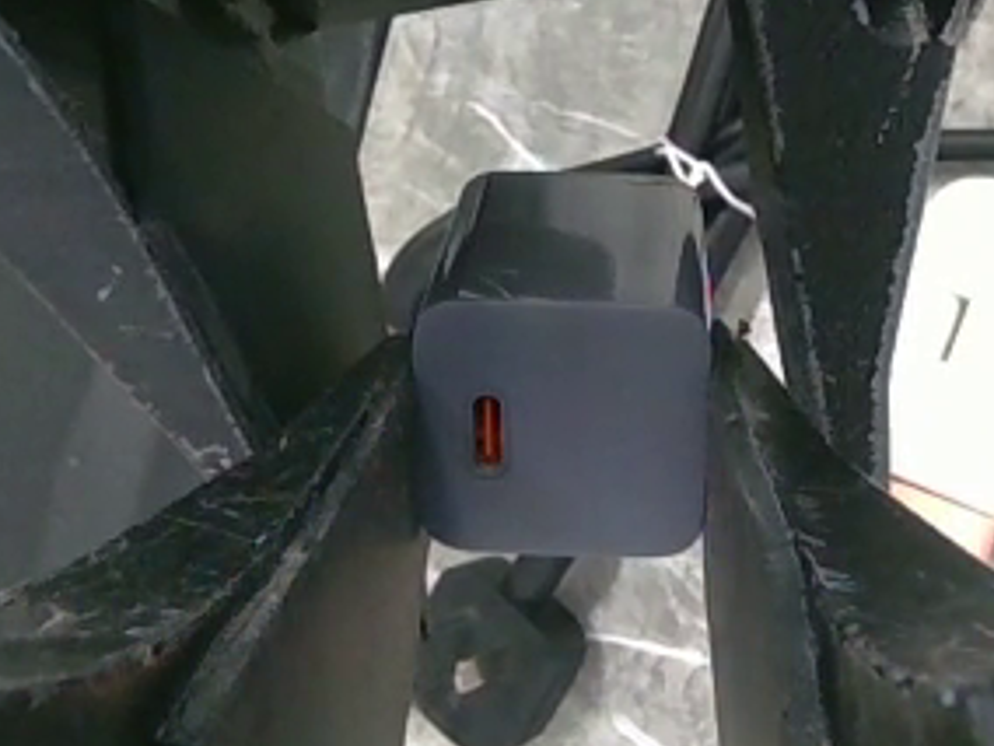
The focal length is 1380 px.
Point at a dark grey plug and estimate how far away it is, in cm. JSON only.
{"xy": [561, 344], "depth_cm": 12.7}
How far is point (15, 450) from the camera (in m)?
0.383
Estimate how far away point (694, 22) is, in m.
0.339
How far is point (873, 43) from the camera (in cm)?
10.2
